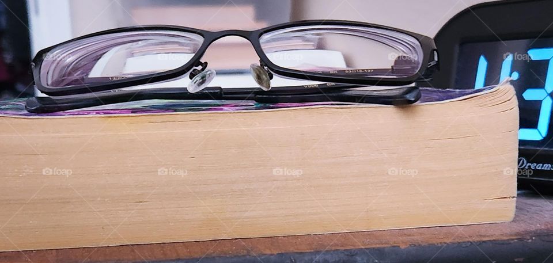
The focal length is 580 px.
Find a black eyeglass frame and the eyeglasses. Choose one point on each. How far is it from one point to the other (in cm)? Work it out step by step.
Black eyeglass frame: pixel (256, 46), depth ≈ 19.0 cm
Eyeglasses: pixel (275, 52), depth ≈ 20.7 cm
Offset in the image plane ≈ 0.6 cm
Depth offset = 20.7 − 19.0 = 1.7 cm
Straight-line distance = √(offset in the image plane² + depth offset²) = √(0.6² + 1.7²) = 1.8 cm
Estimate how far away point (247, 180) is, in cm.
16.8
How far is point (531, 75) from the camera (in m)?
0.219
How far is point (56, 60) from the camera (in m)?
0.192
